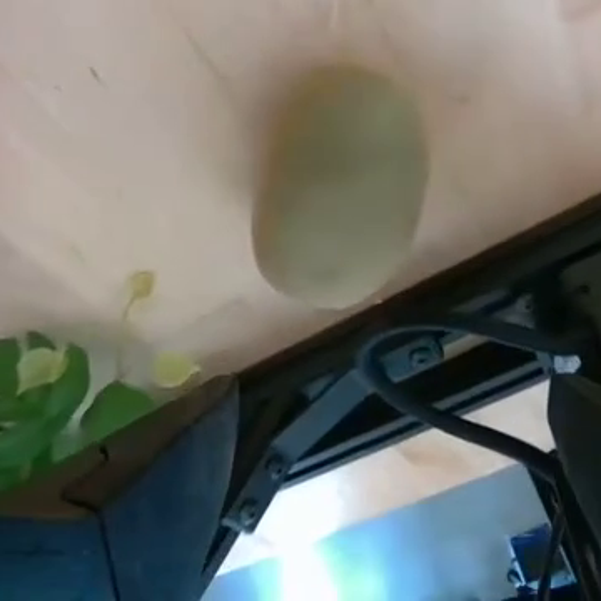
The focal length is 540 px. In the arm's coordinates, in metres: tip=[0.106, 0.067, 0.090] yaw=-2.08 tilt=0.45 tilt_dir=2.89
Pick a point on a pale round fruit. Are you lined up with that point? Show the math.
Pale round fruit: at (339, 202)
Going straight down, the gripper lands at: (355, 226)
Offset right in the picture ≈ -0.004 m
Offset up in the picture ≈ 0.005 m
Picture right, in the arm's axes = (cos(yaw), sin(yaw)) = (cos(-2.08), sin(-2.08)) = (-0.487, -0.873)
Picture up, in the arm's axes = (-sin(yaw), cos(yaw)) = (0.873, -0.487)
Move = offset right × picture right + offset up × picture up = -0.004 × (-0.487, -0.873) + 0.005 × (0.873, -0.487) = (0.006, 0.001) m
Goal = tip + move = (0.106, 0.067) + (0.006, 0.001) = (0.112, 0.068) m
Length of the move = √(0.006² + 0.001²) = 0.006 m
Lined up (within 0.02 m)? 0.006 < 0.02, so yes
